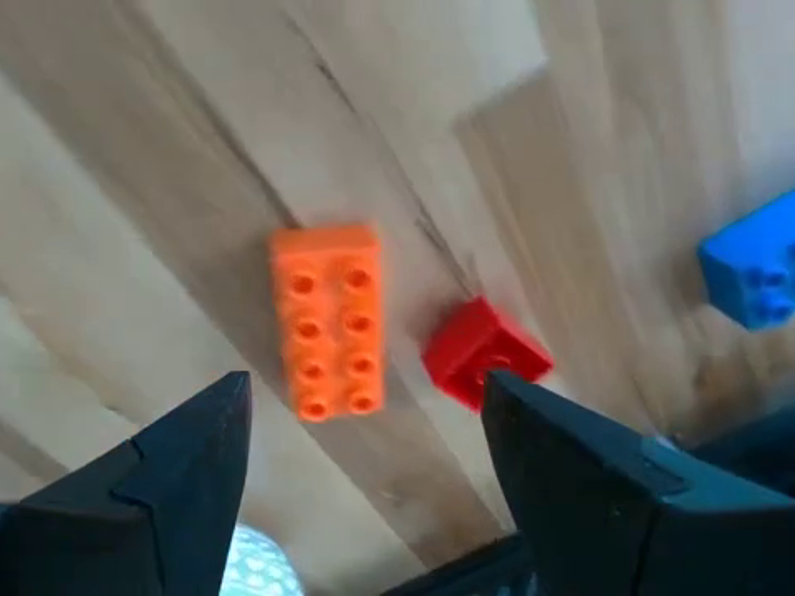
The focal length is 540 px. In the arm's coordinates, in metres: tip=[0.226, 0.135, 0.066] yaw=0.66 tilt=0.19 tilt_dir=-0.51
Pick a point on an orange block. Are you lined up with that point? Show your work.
Orange block: at (325, 323)
Going straight down, the gripper lands at: (342, 263)
Error right in the picture ≈ -0.005 m
Error up in the picture ≈ -0.019 m
Picture right, in the arm's axes = (cos(yaw), sin(yaw)) = (cos(0.66), sin(0.66)) = (0.790, 0.613)
Picture up, in the arm's axes = (-sin(yaw), cos(yaw)) = (-0.613, 0.790)
Move = error right × picture right + error up × picture up = -0.005 × (0.790, 0.613) + (-0.019) × (-0.613, 0.790) = (0.008, -0.018) m
Goal = tip + move = (0.226, 0.135) + (0.008, -0.018) = (0.234, 0.117) m
Length of the move = √(0.008² + (-0.018)²) = 0.01970 m
Lined up (within 0.02 m)? 0.01970 < 0.02, so yes
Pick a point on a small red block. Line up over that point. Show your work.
Small red block: at (486, 351)
Going straight down, the gripper lands at: (342, 263)
Error right in the picture ≈ 0.050 m
Error up in the picture ≈ -0.036 m
Picture right, in the arm's axes = (cos(yaw), sin(yaw)) = (cos(0.66), sin(0.66)) = (0.790, 0.613)
Picture up, in the arm's axes = (-sin(yaw), cos(yaw)) = (-0.613, 0.790)
Move = error right × picture right + error up × picture up = 0.050 × (0.790, 0.613) + (-0.036) × (-0.613, 0.790) = (0.062, 0.002) m
Goal = tip + move = (0.226, 0.135) + (0.062, 0.002) = (0.288, 0.137) m
Length of the move = √(0.062² + 0.002²) = 0.062 m
Lined up already (within 0.02 m)? 0.062 ≥ 0.02, so no
